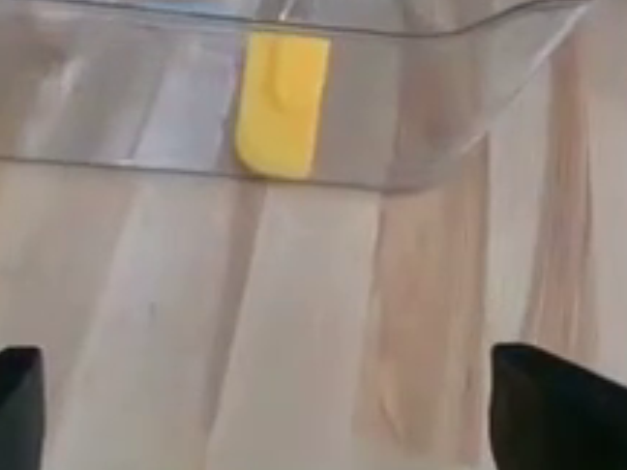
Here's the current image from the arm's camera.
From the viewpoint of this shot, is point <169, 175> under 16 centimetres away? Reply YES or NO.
NO
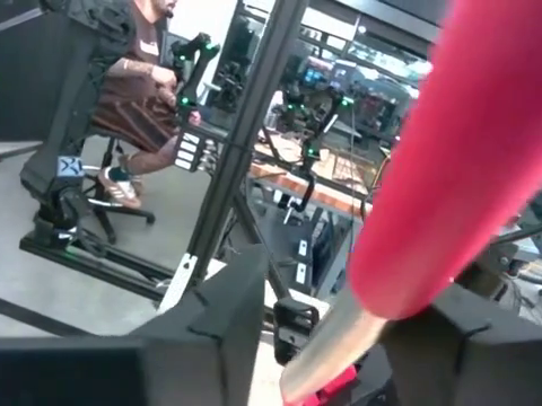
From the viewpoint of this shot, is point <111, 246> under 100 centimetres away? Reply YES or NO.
YES
